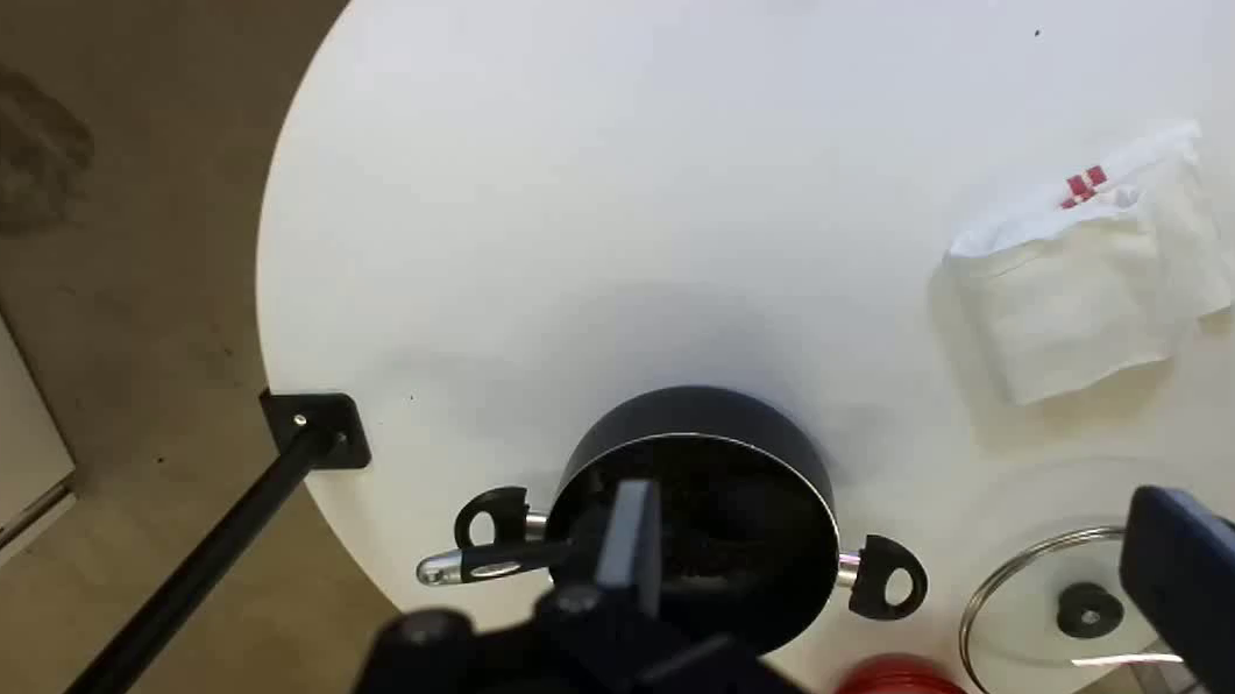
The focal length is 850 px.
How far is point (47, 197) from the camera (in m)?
1.40
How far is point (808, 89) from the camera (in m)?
0.61
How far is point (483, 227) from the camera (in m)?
0.67
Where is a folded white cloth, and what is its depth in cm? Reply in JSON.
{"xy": [1084, 302], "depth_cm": 66.4}
